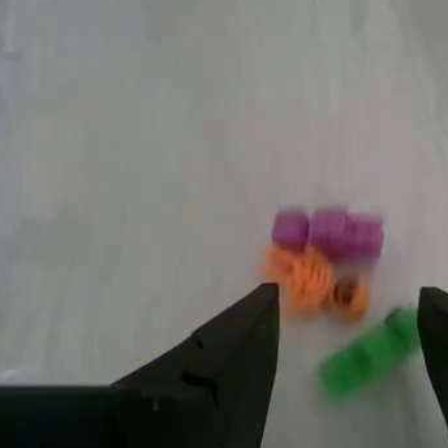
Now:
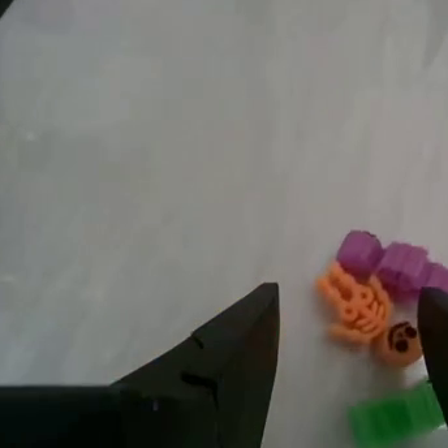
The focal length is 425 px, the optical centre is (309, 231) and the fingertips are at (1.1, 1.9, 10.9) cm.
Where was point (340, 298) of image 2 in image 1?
[285, 273]
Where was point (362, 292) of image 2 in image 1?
[302, 262]
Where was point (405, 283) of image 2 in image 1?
[336, 242]
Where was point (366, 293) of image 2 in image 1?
[306, 262]
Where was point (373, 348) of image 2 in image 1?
[322, 307]
